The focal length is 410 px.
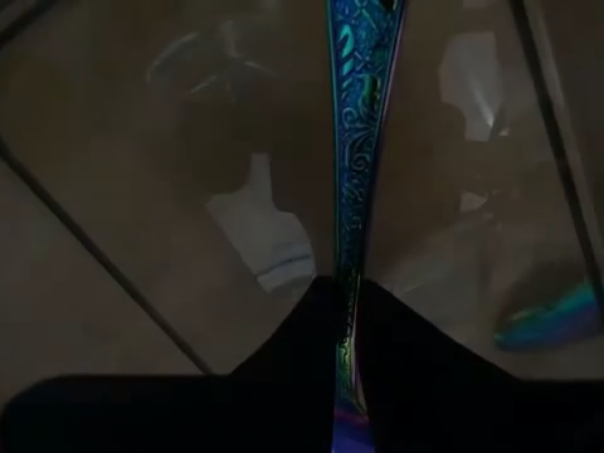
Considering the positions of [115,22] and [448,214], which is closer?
[115,22]

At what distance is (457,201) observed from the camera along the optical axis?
6.32 inches

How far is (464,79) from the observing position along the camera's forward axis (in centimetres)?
13.9

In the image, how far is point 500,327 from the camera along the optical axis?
7.62 inches

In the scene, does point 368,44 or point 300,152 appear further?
point 300,152

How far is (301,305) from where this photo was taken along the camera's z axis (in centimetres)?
8.6

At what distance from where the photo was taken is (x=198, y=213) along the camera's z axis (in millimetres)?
154

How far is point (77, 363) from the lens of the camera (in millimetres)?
182

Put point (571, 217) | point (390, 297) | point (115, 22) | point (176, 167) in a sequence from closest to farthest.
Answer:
point (390, 297)
point (115, 22)
point (176, 167)
point (571, 217)

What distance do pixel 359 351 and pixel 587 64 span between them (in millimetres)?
131

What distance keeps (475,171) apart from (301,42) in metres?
0.081

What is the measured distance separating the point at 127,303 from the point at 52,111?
0.259 feet

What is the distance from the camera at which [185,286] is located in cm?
16.8

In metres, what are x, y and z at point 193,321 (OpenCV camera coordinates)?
(-0.047, 0.041, 0.177)

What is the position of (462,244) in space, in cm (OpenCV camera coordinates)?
(6.8, 0.8, 17.0)

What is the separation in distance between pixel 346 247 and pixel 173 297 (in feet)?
0.327

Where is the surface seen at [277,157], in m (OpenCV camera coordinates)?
(-0.009, -0.024, 0.147)

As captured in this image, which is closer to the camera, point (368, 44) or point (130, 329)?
point (368, 44)

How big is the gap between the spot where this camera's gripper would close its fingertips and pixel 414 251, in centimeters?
7.0

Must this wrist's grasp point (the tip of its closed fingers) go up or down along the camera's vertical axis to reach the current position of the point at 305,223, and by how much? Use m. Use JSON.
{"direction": "up", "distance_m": 0.021}

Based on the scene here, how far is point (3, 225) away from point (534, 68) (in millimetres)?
198

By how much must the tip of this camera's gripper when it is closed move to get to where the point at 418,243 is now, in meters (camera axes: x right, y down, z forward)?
(0.035, -0.013, 0.059)

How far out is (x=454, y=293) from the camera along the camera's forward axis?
182 millimetres

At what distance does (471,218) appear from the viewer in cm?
16.4

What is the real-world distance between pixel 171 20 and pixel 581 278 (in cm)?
20.0

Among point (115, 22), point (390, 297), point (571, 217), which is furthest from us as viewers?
point (571, 217)

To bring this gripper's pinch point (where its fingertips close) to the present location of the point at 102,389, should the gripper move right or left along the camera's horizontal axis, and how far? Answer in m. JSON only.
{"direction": "left", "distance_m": 0.031}
